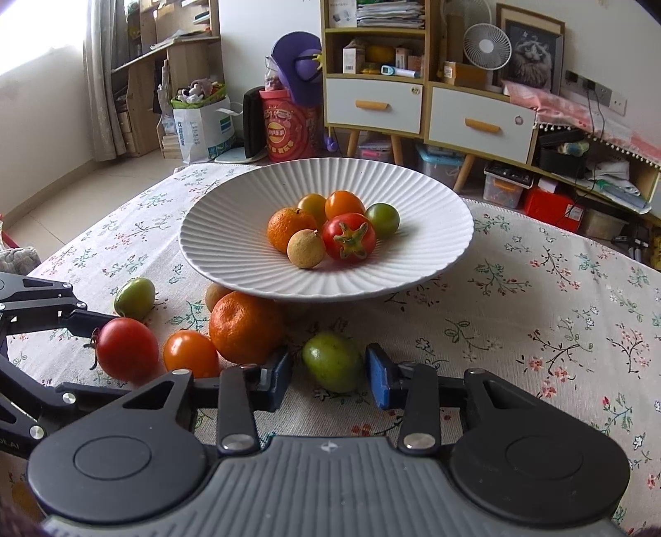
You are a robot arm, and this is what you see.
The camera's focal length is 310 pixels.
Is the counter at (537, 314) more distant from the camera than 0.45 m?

No.

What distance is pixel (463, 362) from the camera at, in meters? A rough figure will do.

From the viewpoint of this photo, pixel (463, 362) is 0.16 m away.

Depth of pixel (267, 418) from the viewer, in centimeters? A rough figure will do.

Relative to the camera, pixel (267, 418) sits at a depth of 14 cm.

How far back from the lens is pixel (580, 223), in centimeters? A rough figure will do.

From the lens, pixel (580, 223) is about 82 cm away.

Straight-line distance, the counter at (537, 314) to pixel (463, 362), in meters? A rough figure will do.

Straight-line distance, the counter at (537, 314) to pixel (463, 362): 0.08 m.

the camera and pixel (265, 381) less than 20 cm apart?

Yes.

